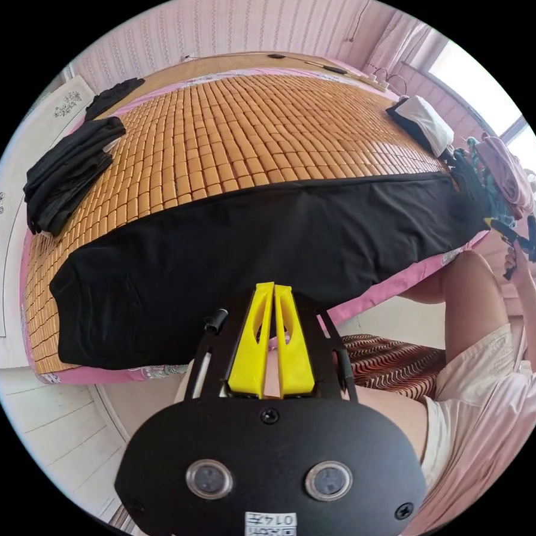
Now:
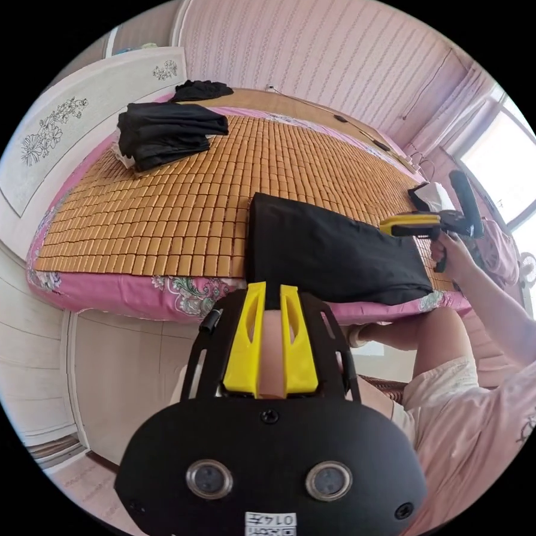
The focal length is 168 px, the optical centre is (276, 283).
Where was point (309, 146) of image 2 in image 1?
[239, 93]
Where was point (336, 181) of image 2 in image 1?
[288, 121]
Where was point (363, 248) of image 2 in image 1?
[354, 211]
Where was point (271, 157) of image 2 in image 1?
[187, 128]
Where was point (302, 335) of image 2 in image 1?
moved
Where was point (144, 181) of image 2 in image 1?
[64, 243]
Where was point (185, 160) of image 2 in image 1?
[93, 192]
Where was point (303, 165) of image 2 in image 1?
[234, 118]
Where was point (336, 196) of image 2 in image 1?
[292, 141]
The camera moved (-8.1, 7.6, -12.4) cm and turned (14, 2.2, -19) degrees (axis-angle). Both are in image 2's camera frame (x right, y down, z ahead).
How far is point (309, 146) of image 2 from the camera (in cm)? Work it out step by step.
In image 1: (239, 93)
Lens distortion: too large to triangulate
Estimated depth ≈ 54.7 cm
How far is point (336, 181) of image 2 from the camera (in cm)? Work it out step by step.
In image 1: (288, 121)
Lens distortion: too large to triangulate
Estimated depth ≈ 49.1 cm
